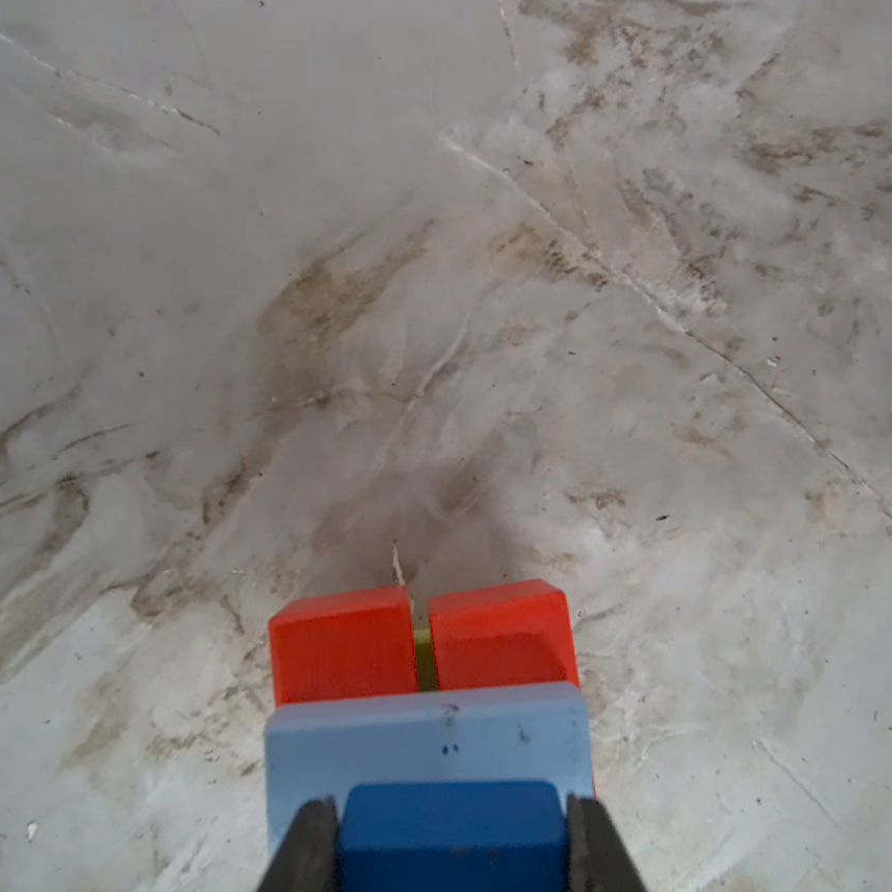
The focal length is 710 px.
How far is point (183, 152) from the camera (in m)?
0.20
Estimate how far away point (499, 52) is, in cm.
20.6
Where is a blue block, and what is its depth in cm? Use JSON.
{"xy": [470, 734], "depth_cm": 13.1}
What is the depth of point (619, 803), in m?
0.19
